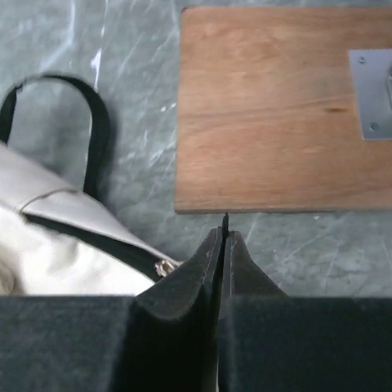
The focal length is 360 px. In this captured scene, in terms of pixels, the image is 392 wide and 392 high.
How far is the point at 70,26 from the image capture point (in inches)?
15.51

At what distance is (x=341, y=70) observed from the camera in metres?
0.333

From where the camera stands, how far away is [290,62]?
1.119ft

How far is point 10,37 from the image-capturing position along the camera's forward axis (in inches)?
15.61

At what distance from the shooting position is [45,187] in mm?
218

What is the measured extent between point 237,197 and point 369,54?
0.198 meters

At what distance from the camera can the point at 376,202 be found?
291mm

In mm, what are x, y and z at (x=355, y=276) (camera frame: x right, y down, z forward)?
(136, 69, 288)

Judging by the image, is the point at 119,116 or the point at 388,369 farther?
the point at 119,116

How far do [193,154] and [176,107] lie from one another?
0.061m

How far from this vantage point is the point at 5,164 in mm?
231

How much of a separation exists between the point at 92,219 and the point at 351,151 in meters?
0.230

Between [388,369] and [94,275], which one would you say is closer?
[388,369]

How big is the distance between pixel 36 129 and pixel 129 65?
0.110 meters

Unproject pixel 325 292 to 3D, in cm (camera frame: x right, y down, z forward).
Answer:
(10.9, 8.1, 28.6)

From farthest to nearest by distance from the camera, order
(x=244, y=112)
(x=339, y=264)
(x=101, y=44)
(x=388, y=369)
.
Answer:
(x=101, y=44), (x=244, y=112), (x=339, y=264), (x=388, y=369)

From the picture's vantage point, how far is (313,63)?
1.109 ft

